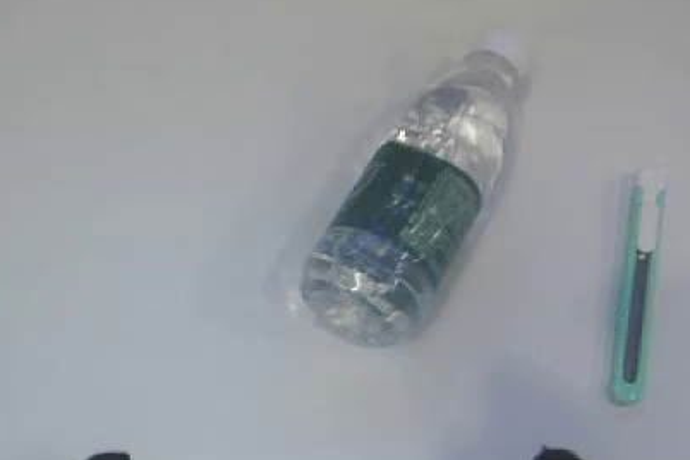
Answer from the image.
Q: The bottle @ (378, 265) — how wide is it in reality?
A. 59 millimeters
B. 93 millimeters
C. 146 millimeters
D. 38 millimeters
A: A. 59 millimeters
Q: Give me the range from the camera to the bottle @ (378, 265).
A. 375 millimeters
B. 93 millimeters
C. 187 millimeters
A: A. 375 millimeters
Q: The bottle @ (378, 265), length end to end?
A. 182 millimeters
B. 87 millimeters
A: A. 182 millimeters
